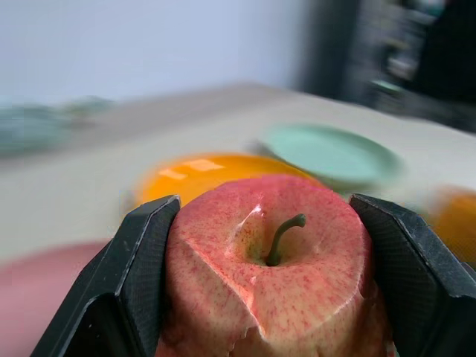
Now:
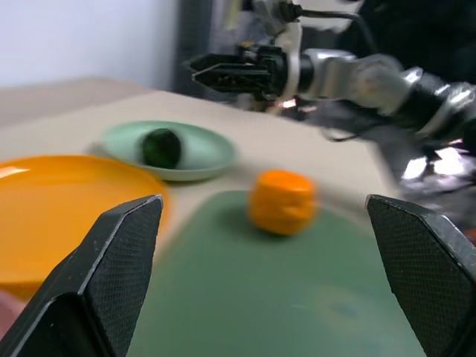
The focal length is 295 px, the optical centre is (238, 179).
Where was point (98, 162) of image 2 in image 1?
[266, 162]
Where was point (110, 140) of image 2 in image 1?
[273, 141]
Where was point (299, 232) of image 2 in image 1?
out of view
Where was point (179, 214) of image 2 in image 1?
hidden
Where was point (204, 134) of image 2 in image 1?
[360, 142]
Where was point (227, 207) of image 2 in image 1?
hidden
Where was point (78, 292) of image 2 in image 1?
on the gripper
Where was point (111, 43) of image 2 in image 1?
[264, 49]
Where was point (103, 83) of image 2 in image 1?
[255, 87]
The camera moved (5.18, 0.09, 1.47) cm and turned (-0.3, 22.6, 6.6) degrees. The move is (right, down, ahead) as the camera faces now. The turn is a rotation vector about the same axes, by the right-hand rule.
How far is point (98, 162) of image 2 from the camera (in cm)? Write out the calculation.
Same point in image 1: (266, 162)
Lens distortion: small
Corrected for the turn = (266, 162) rotated by (0.3, -22.6, -6.6) degrees = (145, 163)
Disparity in x = 145 − 98 = 47 px
Pixels from centre = 145 − 238 = -93 px
Depth = (focal length × move right − pixels from centre × move ahead) / disparity = (295 × 5.18 − (-93) × 1.47) / 47 = (1528.1 − (-136.71)) / 47 = 1664.81 / 47 = 35.4 cm
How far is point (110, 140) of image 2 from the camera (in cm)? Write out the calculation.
Same point in image 1: (273, 141)
Lens distortion: small
Corrected for the turn = (273, 141) rotated by (0.3, -22.6, -6.6) degrees = (150, 141)
Disparity in x = 150 − 110 = 40 px
Pixels from centre = 150 − 238 = -88 px
Depth = (focal length × move right − pixels from centre × move ahead) / disparity = (295 × 5.18 − (-88) × 1.47) / 40 = (1528.1 − (-129.36)) / 40 = 1657.46 / 40 = 41.4 cm
